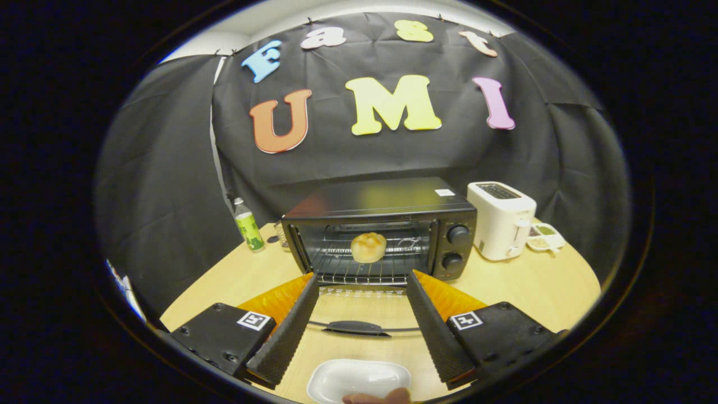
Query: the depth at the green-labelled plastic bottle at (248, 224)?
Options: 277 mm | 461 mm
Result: 461 mm
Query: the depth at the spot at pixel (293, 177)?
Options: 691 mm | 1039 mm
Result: 691 mm
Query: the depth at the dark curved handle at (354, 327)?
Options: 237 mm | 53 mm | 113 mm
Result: 237 mm
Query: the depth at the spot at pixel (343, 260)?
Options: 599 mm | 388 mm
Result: 388 mm
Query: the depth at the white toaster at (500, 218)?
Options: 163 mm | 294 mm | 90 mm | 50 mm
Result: 294 mm
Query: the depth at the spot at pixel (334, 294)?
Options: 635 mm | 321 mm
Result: 321 mm
